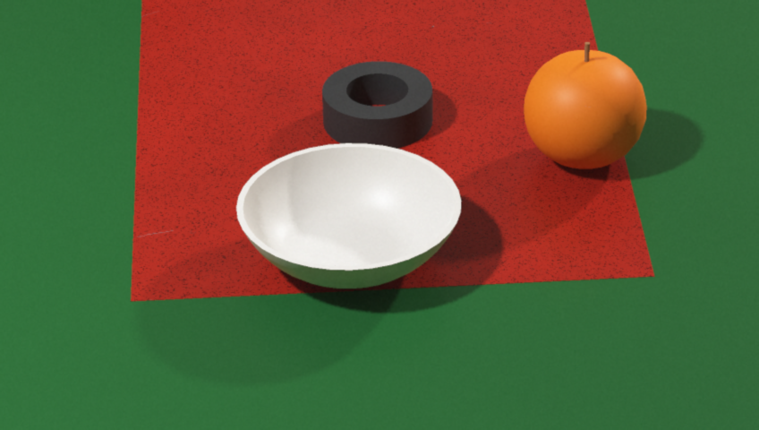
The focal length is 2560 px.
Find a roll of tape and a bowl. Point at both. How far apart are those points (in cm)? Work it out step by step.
Roll of tape: pixel (378, 88), depth ≈ 133.5 cm
Bowl: pixel (349, 213), depth ≈ 124.9 cm
Offset in the image plane ≈ 6.7 cm
Depth offset = 133.5 - 124.9 = 8.6 cm
Total distance = sqrt(offset in the image plane^2 + depth offset^2) = sqrt(6.7^2 + 8.6^2) = 10.9 cm
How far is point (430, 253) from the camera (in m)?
1.186
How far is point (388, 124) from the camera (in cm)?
129.5
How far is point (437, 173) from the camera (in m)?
1.233
